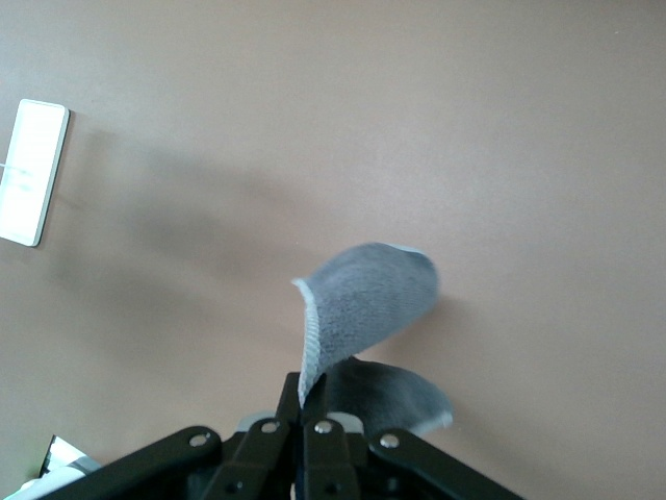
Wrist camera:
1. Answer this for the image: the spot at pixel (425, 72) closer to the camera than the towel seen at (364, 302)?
No.
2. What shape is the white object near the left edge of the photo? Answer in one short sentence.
It is a rectangle with rounded corners.
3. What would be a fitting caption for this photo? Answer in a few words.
Black gripper holding a grey cloth
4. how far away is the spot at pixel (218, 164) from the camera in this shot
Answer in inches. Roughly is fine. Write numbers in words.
Twenty-three inches.
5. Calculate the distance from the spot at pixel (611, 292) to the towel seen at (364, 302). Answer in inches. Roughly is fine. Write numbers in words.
Fifteen inches.
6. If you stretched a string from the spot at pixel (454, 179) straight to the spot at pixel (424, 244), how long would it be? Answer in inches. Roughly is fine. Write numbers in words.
Three inches.
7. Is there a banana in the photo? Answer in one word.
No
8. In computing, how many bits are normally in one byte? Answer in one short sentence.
A byte normally has eight bits.
